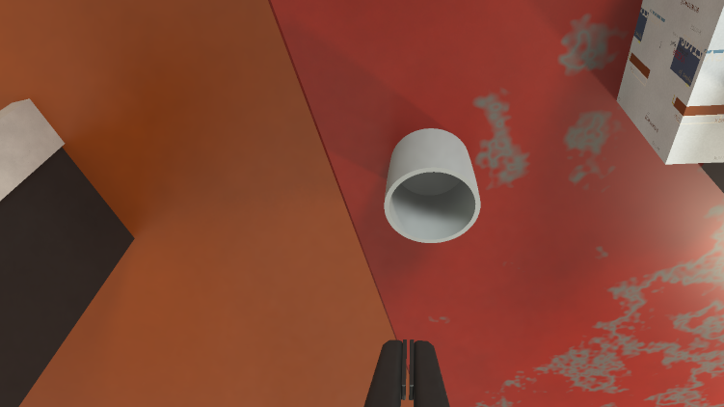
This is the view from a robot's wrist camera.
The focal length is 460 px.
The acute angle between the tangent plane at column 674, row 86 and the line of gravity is 0°.
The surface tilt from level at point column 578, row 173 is 0°.
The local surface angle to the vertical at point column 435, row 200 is 5°.
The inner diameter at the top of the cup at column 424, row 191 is 48 mm.
